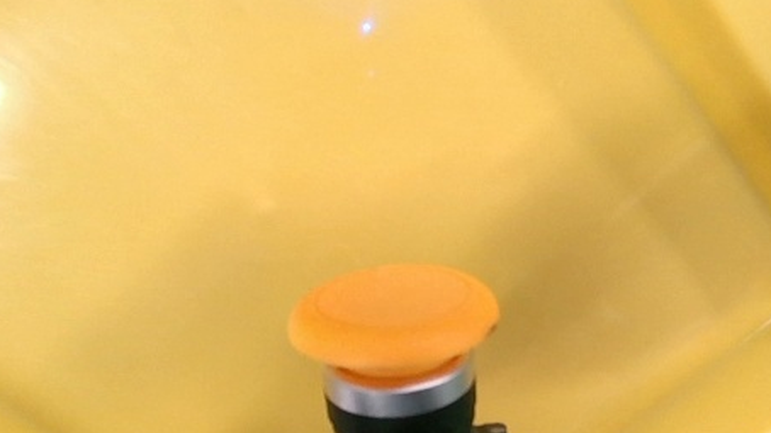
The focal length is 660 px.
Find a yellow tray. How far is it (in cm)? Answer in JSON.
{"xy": [192, 101], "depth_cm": 17.3}
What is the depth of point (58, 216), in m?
0.18
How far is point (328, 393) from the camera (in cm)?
12.8
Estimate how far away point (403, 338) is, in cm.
11.8
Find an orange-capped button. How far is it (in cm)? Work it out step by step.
Location: (393, 321)
Edges: (289, 322), (496, 322)
Size in pixels = 496 - 289 = 207 px
Physical size ≈ 3.9 cm
Distance = focal length * physical size / size in pixels = 660 * 3.9 / 207 = 12.4 cm
